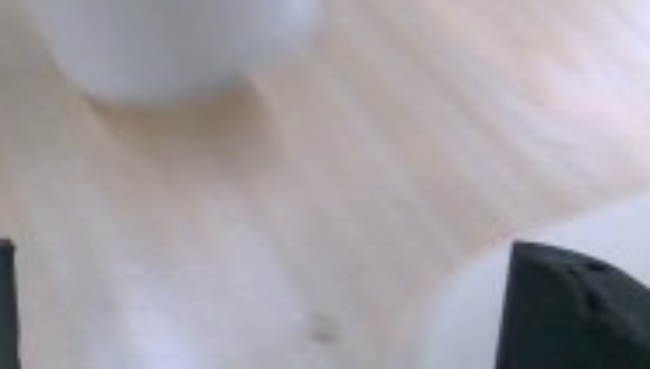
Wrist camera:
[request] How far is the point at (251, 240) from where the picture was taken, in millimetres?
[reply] Roughly 152 millimetres.
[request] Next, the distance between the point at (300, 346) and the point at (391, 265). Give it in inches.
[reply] Roughly 1.1 inches.
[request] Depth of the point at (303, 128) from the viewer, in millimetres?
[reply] Roughly 178 millimetres.
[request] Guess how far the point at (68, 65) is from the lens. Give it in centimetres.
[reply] Roughly 16.0 centimetres.
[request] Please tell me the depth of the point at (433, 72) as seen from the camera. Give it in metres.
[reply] Roughly 0.205 metres.
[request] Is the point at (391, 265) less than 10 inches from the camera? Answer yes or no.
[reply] Yes.
